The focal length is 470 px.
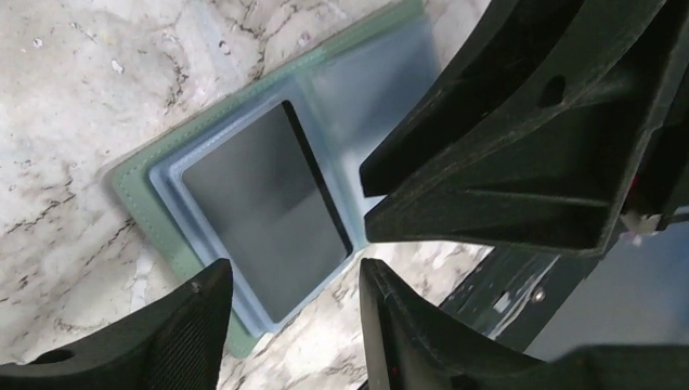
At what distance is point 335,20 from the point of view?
8.17 inches

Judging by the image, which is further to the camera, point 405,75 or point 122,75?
point 405,75

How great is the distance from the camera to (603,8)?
0.383ft

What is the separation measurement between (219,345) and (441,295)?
21.4cm

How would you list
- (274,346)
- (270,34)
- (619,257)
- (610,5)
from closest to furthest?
(610,5), (270,34), (274,346), (619,257)

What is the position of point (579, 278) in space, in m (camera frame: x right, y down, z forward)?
(0.214, 0.077, 0.437)

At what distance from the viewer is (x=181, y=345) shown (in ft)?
0.286

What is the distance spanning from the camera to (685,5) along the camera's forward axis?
0.108m

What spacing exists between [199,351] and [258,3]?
13.7 cm

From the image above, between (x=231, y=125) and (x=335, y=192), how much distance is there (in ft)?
0.203

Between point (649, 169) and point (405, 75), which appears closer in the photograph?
point (649, 169)

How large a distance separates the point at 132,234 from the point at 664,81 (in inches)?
6.78

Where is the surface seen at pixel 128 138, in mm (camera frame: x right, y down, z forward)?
(-77, -20, 164)

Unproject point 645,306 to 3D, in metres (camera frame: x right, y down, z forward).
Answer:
(0.367, 0.136, 0.587)

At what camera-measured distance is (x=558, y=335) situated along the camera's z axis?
44.3 cm

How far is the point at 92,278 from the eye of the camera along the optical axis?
0.547 ft

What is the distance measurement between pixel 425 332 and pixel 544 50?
12.1 cm

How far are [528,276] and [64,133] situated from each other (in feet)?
1.115

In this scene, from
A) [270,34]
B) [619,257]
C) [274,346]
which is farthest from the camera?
[619,257]

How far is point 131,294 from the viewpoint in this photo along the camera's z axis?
0.582 ft

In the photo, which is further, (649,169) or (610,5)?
(649,169)

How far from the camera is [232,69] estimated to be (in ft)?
0.600

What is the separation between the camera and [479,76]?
6.66 inches
